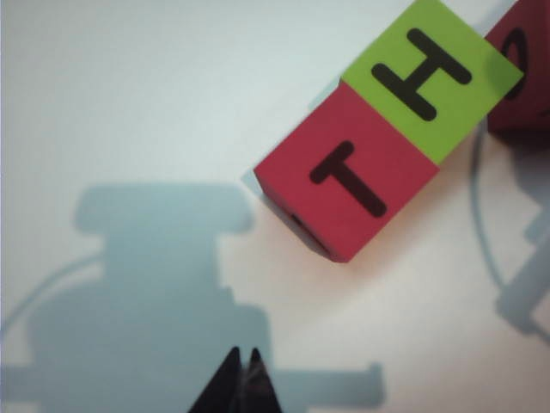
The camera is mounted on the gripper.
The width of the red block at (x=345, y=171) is 1.9 inches.
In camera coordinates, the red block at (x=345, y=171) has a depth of 5.7 inches.
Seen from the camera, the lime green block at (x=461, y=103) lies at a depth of 5.7 inches.
